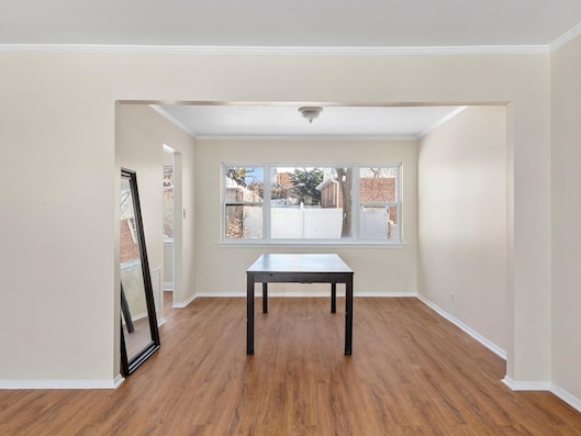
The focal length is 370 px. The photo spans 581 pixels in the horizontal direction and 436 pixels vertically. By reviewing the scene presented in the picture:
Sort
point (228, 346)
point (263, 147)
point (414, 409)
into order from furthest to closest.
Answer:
point (263, 147) > point (228, 346) > point (414, 409)

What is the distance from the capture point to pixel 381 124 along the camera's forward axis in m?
4.97

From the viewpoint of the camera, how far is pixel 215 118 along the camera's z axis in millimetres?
4606

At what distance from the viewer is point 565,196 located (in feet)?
8.63

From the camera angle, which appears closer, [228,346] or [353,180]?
[228,346]

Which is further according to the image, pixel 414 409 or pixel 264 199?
pixel 264 199

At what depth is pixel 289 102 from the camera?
2.84 metres

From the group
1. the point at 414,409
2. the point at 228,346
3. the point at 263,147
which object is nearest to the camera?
the point at 414,409

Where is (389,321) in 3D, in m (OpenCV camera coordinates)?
(1.19, 1.25, 4.47)

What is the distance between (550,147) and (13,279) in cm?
415

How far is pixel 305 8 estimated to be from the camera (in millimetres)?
2235

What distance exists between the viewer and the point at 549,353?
279 cm

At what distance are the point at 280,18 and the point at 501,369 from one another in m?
3.22

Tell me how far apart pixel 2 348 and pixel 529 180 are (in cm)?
416

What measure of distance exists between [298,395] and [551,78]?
3.00 m

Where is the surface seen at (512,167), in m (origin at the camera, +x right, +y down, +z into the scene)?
(1.68, -0.38, 2.80)

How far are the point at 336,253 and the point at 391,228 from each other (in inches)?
38.7

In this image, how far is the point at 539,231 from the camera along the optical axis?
110 inches

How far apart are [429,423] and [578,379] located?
3.60 feet

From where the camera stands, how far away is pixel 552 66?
2.76 meters

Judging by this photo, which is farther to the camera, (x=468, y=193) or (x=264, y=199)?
(x=264, y=199)

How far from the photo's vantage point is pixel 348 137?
575cm

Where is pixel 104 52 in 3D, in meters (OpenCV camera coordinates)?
(-1.41, -1.26, 2.78)
